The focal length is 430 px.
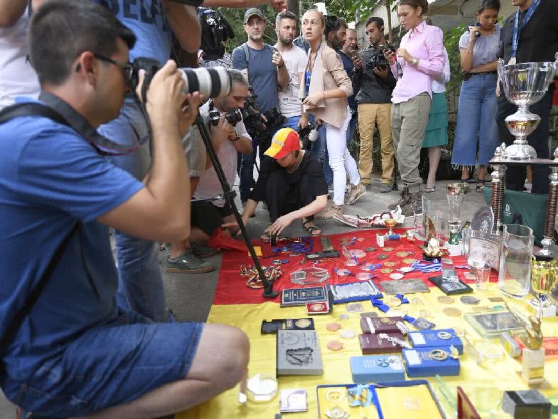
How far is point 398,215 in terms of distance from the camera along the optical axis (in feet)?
11.2

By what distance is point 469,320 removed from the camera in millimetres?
1873

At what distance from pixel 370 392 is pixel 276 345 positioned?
466 millimetres

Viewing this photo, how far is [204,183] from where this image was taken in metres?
3.32

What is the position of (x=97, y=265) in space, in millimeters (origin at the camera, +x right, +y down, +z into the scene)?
(-526, 163, 1239)

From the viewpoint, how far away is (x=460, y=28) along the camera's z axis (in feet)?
19.0

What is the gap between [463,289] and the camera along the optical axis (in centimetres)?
217

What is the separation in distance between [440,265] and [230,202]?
1316 mm

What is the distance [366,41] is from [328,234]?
7944 mm

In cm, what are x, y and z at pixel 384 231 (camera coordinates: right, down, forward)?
(82, 17, 330)

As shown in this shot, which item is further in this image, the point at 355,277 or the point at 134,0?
the point at 355,277

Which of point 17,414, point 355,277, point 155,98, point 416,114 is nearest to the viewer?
point 155,98

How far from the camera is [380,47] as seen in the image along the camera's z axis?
4.46m

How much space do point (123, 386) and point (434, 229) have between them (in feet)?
7.39

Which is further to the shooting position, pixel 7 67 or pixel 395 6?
pixel 395 6

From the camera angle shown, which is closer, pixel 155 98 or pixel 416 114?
pixel 155 98

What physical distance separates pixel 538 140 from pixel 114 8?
9.01ft

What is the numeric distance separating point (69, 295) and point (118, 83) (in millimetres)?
588

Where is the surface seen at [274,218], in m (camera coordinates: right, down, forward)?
(-0.04, 0.07, 3.37)

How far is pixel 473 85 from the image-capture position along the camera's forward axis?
4.15m

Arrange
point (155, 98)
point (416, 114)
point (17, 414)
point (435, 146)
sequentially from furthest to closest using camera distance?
point (435, 146), point (416, 114), point (17, 414), point (155, 98)

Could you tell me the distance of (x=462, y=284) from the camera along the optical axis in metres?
2.23

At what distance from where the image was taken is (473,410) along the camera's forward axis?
1.13 m
